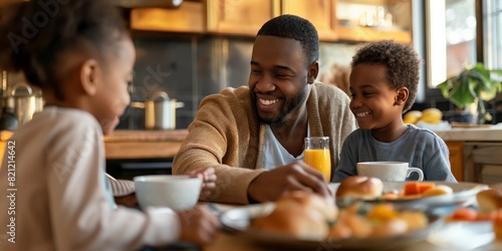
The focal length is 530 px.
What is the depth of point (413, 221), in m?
0.627
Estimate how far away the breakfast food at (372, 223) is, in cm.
61.3
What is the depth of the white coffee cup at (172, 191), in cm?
80.3
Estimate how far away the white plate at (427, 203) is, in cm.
78.3
